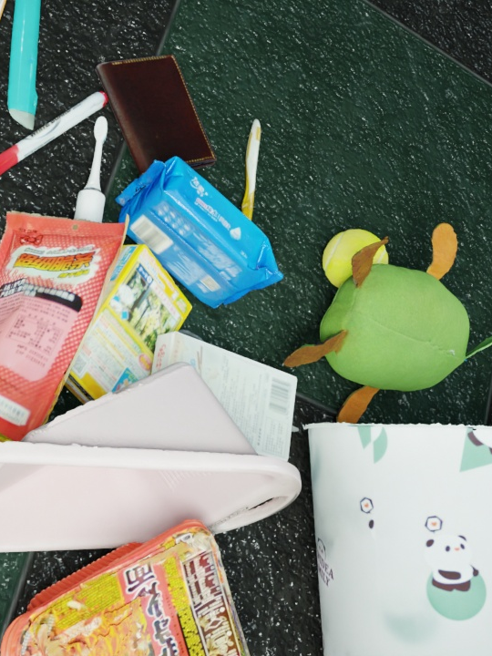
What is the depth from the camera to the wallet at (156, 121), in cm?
83.1
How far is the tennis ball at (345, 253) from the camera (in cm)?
86.2
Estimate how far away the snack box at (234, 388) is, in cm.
76.2
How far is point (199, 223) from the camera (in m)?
0.748
